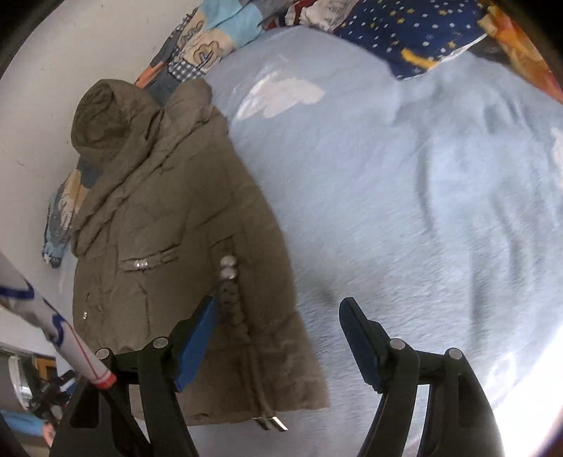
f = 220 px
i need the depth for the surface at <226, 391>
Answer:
12.0 cm
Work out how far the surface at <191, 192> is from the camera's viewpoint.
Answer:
20.2 cm
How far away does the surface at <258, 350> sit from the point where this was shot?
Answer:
12.6 cm
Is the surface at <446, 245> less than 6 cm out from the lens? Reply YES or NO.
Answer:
NO
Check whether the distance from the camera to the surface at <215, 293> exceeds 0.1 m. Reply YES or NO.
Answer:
YES
